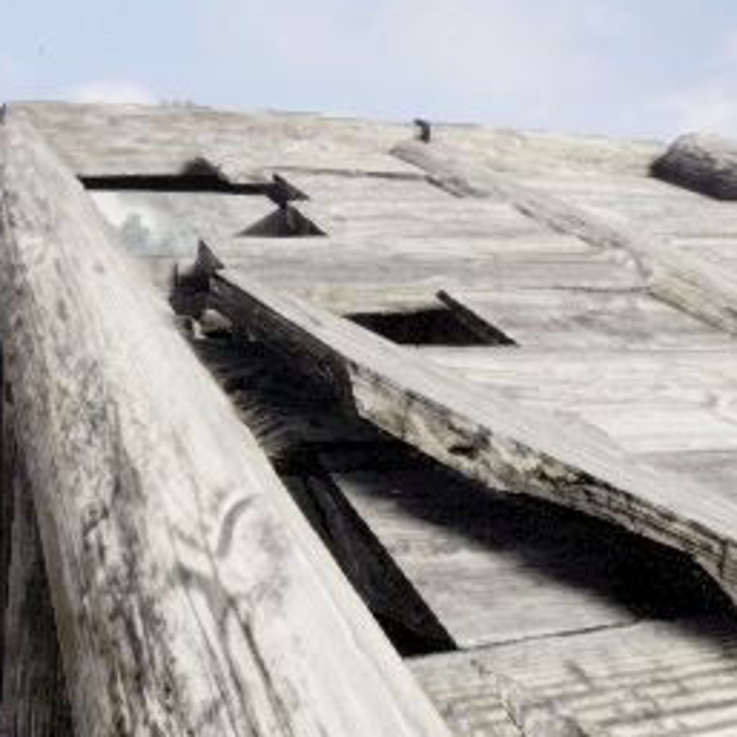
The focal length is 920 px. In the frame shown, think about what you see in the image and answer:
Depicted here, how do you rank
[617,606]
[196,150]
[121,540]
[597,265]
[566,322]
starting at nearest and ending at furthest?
[121,540] < [617,606] < [566,322] < [597,265] < [196,150]

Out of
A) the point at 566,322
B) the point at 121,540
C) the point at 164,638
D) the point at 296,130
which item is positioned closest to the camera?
the point at 164,638

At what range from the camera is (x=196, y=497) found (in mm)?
1652

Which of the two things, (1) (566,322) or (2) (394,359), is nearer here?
(2) (394,359)

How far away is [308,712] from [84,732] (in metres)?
0.43

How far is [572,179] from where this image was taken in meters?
6.19

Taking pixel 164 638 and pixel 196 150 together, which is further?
pixel 196 150

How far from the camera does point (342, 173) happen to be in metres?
5.17

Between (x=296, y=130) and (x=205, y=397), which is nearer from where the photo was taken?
(x=205, y=397)

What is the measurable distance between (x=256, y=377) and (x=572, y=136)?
467cm

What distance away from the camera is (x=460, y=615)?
1672mm

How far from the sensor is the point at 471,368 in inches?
111

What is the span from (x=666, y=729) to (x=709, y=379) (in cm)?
175

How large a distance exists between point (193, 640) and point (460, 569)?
622mm

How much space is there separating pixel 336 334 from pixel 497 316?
1.24 metres

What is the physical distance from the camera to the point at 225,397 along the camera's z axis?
7.40ft

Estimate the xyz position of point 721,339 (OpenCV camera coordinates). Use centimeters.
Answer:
(123, -11, 361)

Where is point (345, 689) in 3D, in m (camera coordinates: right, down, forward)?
(-0.04, 0.43, 1.26)

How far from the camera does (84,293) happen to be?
2625 mm

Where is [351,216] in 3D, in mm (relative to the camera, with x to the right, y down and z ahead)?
(-105, -712, 4305)

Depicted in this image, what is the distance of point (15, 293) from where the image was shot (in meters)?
2.90

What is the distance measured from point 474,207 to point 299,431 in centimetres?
281

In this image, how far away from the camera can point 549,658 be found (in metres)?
1.61
